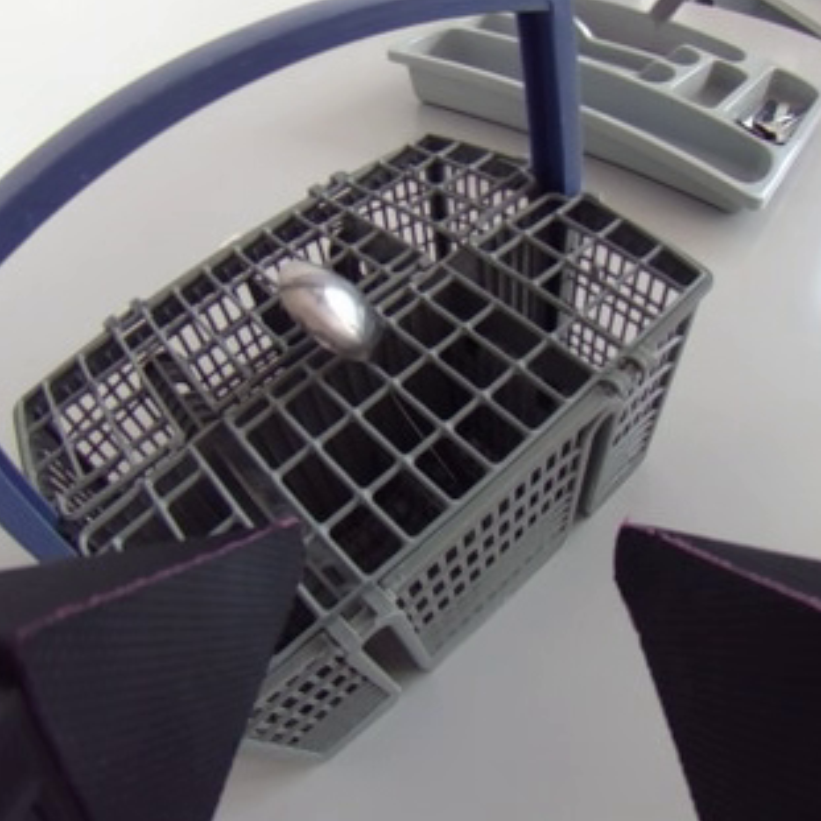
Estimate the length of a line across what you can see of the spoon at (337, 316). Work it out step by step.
Physical size ≈ 3.6 cm
Edges: (283, 262), (373, 352)
Size in the image = √((373 − 283)² + (352 − 262)²) = 127 px
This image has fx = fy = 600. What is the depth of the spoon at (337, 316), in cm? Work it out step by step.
Distance from the camera = focal length × physical size / size in the image = 600 × 3.6 / 127 = 17.0 cm
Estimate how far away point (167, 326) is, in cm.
19.5
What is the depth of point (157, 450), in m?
0.16
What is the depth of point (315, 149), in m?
0.49
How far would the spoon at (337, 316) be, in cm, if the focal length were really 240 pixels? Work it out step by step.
Distance from the camera = focal length × physical size / size in the image = 240 × 3.6 / 127 = 6.8 cm
